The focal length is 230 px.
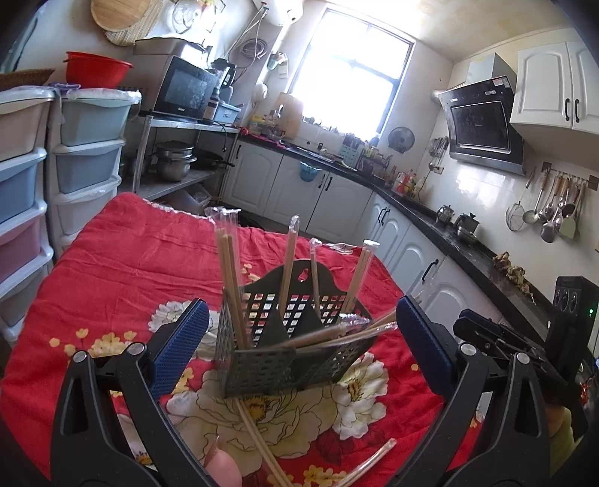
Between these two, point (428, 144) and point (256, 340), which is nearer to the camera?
point (256, 340)

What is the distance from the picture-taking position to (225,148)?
1.796 metres

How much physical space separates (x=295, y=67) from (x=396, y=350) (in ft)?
8.638

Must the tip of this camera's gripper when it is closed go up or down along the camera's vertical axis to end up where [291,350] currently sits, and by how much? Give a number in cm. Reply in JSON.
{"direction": "down", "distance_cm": 7.0}

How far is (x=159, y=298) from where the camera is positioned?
298 millimetres

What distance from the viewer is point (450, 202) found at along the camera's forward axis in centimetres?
158.4

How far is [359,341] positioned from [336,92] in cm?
260.0

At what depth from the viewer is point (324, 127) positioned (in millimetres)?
2250

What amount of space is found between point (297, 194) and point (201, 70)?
1.305 m

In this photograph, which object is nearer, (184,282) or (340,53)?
(184,282)

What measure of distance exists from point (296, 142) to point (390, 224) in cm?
142.5

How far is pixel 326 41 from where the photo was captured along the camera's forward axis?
6.303ft

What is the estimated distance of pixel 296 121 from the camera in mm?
2181

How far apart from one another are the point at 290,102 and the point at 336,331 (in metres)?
2.450

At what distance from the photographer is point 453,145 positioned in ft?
4.948

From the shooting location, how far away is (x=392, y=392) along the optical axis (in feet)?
0.950

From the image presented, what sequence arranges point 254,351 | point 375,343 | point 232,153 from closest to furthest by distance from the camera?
point 254,351
point 375,343
point 232,153

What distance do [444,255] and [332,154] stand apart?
1628 millimetres

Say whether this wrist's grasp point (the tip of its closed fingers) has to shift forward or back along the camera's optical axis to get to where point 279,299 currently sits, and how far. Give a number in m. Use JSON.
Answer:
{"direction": "forward", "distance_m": 0.115}

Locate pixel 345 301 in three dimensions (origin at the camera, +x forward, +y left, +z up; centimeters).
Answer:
(29.7, -6.3, -8.4)

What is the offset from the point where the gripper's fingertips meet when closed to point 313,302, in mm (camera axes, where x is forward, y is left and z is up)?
(142, -18, -42)

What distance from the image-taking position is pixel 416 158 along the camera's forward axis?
2224 millimetres

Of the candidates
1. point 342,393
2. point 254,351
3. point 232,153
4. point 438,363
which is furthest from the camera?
point 232,153

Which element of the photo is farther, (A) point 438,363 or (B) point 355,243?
(B) point 355,243

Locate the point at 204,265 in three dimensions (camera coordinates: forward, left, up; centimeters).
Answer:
(41.1, 17.9, -4.9)

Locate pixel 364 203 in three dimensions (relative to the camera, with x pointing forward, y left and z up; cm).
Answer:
(195.7, -57.8, 30.8)

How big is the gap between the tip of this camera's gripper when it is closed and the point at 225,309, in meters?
0.113
